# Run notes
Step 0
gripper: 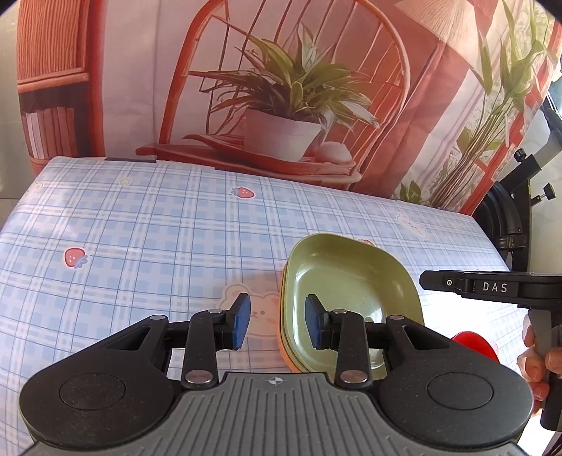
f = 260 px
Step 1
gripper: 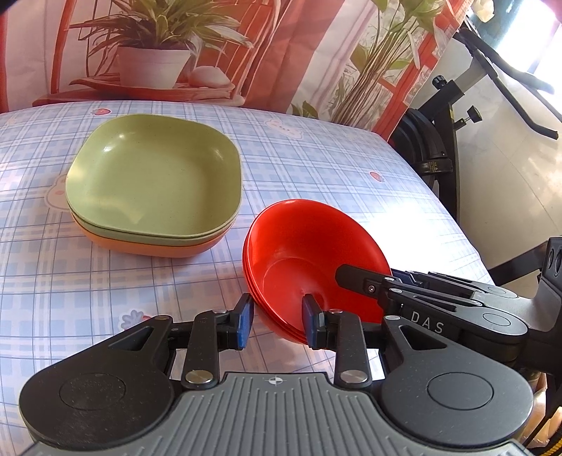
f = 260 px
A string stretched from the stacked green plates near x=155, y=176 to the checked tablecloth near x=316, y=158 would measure 251 millimetres.
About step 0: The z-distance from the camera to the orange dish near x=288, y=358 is 182 millimetres.
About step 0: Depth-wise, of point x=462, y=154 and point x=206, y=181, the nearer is point x=206, y=181.
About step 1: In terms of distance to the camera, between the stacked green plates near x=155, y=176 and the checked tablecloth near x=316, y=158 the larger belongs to the checked tablecloth.
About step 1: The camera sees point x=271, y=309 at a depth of 139 millimetres.
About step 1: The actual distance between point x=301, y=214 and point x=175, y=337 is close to 141 millimetres.
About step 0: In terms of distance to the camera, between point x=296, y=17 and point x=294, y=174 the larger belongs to point x=294, y=174.
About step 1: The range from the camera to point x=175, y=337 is 86 millimetres.
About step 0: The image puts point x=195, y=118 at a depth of 404 millimetres.
